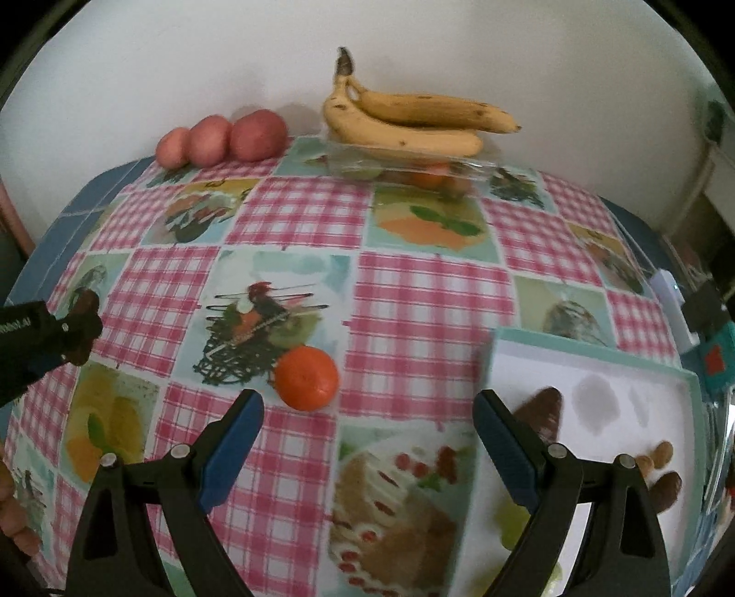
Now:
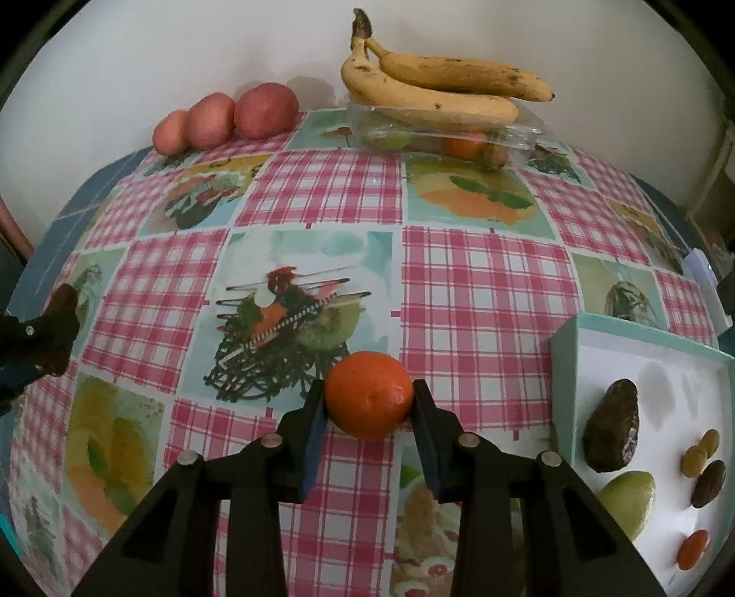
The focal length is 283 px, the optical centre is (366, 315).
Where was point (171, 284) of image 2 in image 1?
[169, 289]
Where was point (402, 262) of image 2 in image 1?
[356, 281]
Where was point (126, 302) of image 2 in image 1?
[129, 302]
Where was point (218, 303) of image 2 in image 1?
[208, 308]
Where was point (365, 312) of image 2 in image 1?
[322, 321]
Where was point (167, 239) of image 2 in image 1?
[167, 251]
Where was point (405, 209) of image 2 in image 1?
[364, 236]
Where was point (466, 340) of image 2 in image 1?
[403, 346]
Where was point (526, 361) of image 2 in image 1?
[456, 367]
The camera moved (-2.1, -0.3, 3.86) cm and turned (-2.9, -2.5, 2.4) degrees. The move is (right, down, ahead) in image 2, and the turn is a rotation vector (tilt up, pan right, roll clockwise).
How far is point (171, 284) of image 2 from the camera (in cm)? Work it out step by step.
In image 1: (169, 289)
Lens distortion: too large to triangulate
Depth by eye ≈ 16.6 cm
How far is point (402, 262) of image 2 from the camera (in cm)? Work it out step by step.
In image 1: (356, 281)
Lens distortion: small
Corrected for the turn = (356, 281) rotated by (2.9, 2.5, -2.4) degrees = (367, 267)
Shift in x = 367 - 402 = -35 px
Pixels from centre = 367 - 366 = 1 px
Depth = (focal length × move right - pixels from centre × move ahead) / shift = (283 × (-2.1) - 1 × 3.86) / (-35) = (-594.3 - 3.86) / (-35) = -598.16 / (-35) = 17.1 cm
